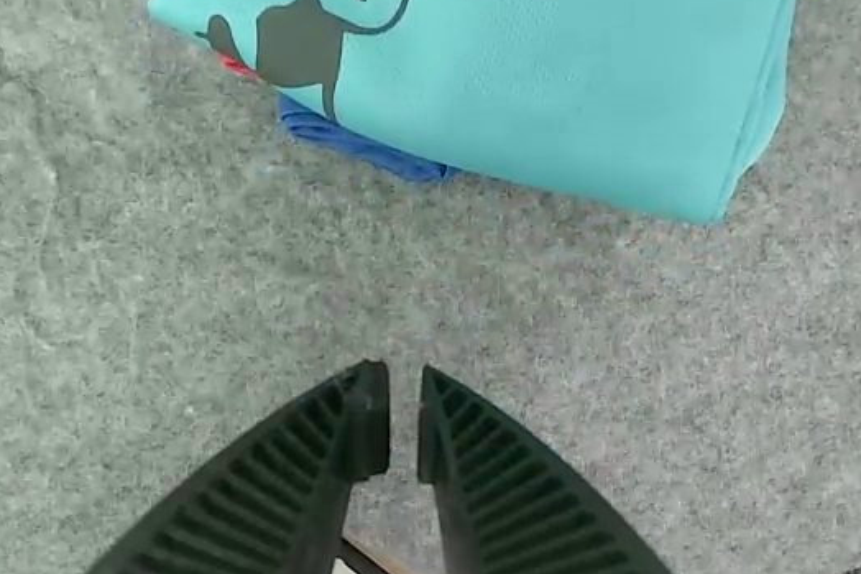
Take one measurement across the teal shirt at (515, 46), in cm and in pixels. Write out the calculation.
Actual size ~ 13.2 cm
Endpoints: (207, 46), (787, 46)
Apparent size = 787 - 207 = 580 px
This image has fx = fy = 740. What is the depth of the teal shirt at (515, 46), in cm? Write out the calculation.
Distance = focal length * actual size / apparent size = 740 * 13.2 / 580 = 16.8 cm
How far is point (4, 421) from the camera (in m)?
0.24
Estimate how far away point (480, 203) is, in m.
0.24
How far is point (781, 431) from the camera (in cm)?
26.4
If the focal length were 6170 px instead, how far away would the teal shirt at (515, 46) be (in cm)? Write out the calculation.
Distance = focal length * actual size / apparent size = 6170 * 13.2 / 580 = 140.4 cm
